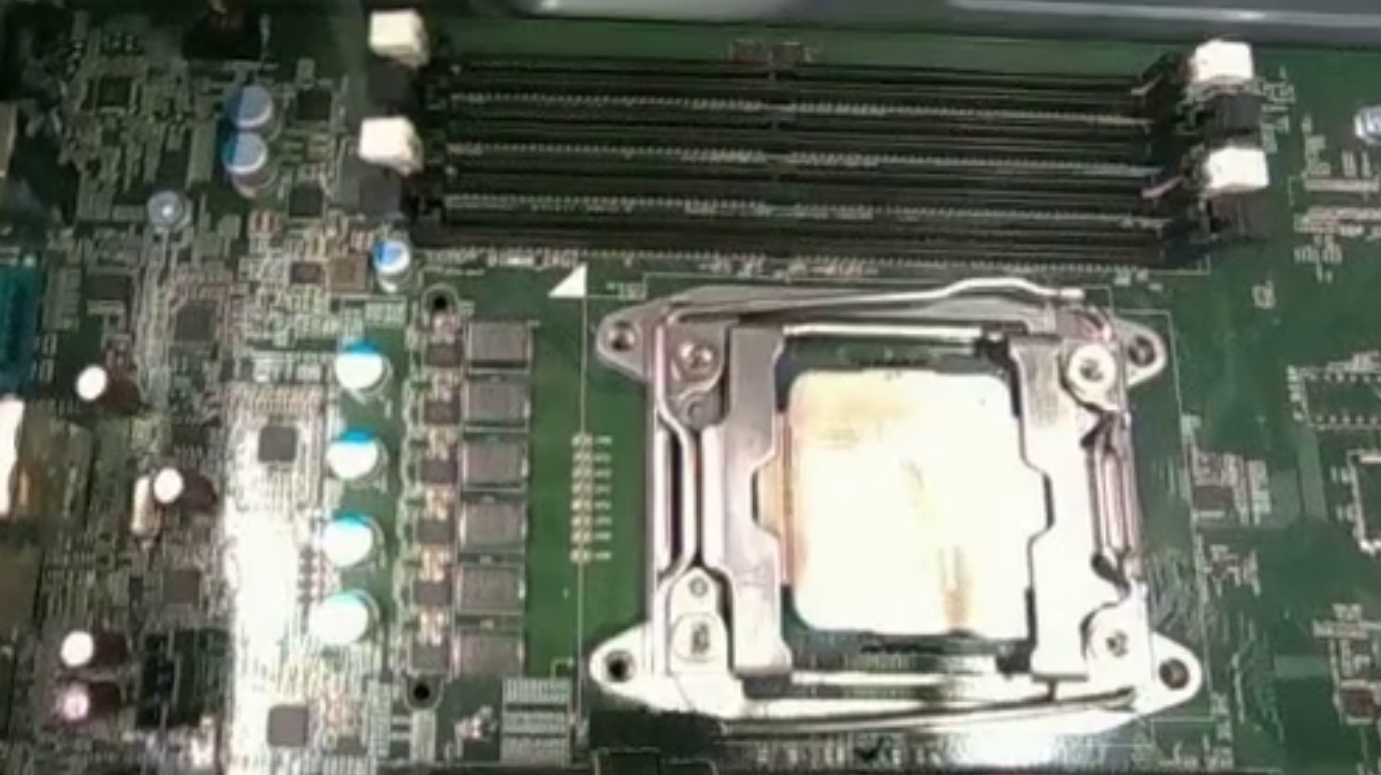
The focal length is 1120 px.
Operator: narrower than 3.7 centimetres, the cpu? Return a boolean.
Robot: False
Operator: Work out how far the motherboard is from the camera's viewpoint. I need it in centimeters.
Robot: 19.1
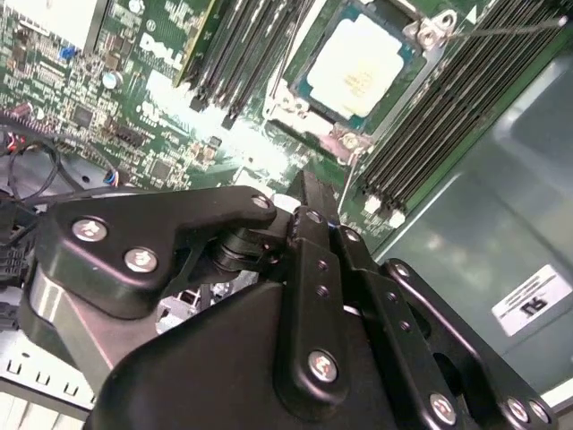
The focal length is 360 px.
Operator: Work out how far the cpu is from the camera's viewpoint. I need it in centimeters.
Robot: 19.7
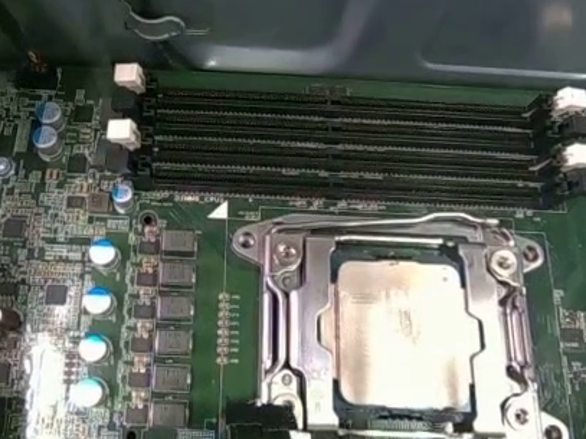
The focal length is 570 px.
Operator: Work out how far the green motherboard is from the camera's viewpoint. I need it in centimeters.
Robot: 18.7
